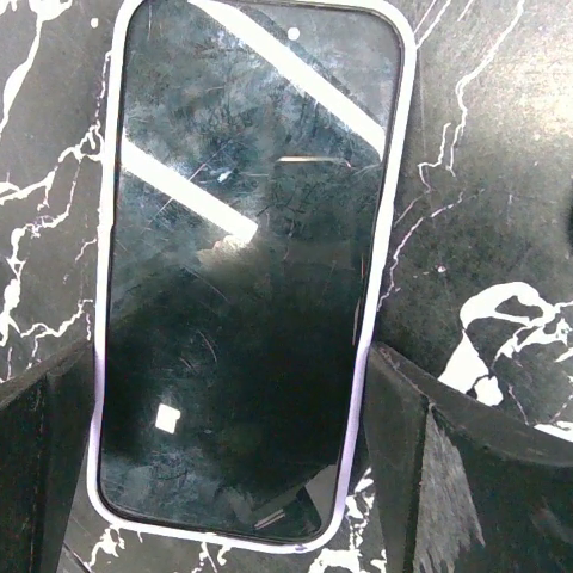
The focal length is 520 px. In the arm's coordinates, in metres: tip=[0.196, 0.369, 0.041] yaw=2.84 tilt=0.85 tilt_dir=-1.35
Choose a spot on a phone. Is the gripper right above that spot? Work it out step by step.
Phone: at (260, 94)
Where the gripper would land: (229, 353)
Offset right in the picture: about 0.012 m
Offset up in the picture: about 0.070 m
Picture right, in the arm's axes = (cos(yaw), sin(yaw)) = (cos(2.84), sin(2.84)) = (-0.955, 0.297)
Picture up, in the arm's axes = (-sin(yaw), cos(yaw)) = (-0.297, -0.955)
Move = offset right * picture right + offset up * picture up = 0.012 * (-0.955, 0.297) + 0.070 * (-0.297, -0.955) = (-0.032, -0.063) m
New position = tip + move = (0.196, 0.369) + (-0.032, -0.063) = (0.164, 0.306) m
Distance to move = sqrt((-0.032)^2 + (-0.063)^2) = 0.071 m
Lined up (within 0.02 m)? 0.071 >= 0.02, so no
